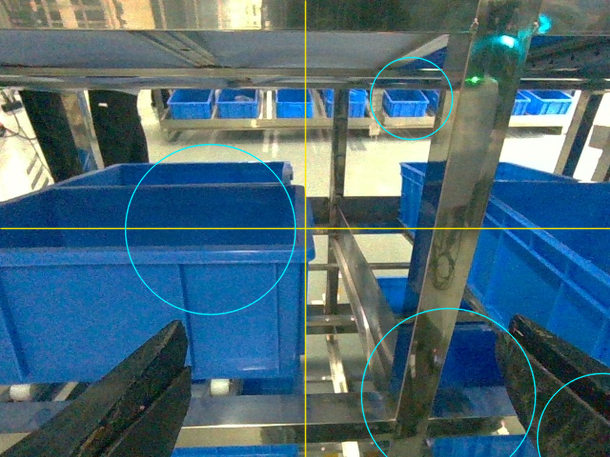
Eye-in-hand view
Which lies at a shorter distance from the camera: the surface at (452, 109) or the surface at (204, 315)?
the surface at (452, 109)
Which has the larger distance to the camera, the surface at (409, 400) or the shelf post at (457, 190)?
the surface at (409, 400)
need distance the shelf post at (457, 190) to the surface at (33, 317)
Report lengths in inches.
17.8 in
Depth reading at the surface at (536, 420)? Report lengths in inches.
3.5 in
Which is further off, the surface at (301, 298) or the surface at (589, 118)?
the surface at (589, 118)
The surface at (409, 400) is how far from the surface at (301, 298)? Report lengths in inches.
6.1 in
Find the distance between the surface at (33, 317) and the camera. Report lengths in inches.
16.6 in
